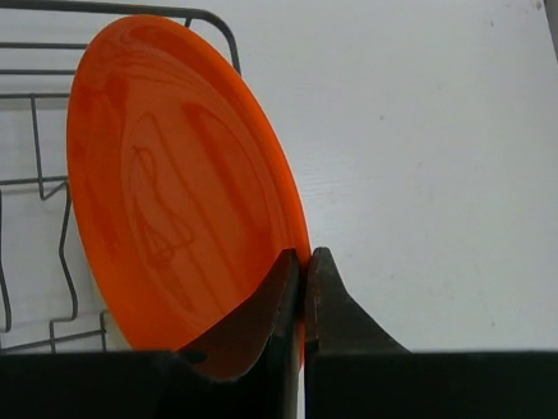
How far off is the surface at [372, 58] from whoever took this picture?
49.2 cm
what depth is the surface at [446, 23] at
53.1 cm
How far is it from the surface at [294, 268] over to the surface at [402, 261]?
36.1 cm
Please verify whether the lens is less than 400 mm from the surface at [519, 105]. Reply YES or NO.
NO
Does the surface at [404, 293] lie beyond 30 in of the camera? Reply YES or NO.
NO
